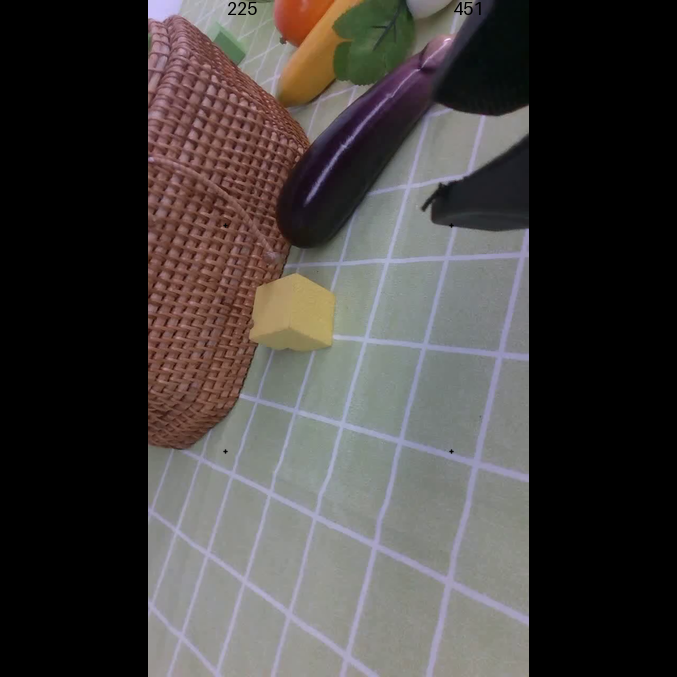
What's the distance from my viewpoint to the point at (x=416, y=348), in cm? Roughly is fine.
approx. 24 cm
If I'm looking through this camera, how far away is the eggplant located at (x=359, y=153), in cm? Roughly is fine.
approx. 28 cm
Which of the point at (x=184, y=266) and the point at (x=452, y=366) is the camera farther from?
the point at (x=184, y=266)
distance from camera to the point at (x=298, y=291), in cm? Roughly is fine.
approx. 27 cm
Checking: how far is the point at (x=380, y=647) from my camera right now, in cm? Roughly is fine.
approx. 20 cm
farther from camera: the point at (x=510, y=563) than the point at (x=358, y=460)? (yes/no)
no
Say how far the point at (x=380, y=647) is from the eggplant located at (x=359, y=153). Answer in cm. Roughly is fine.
approx. 25 cm
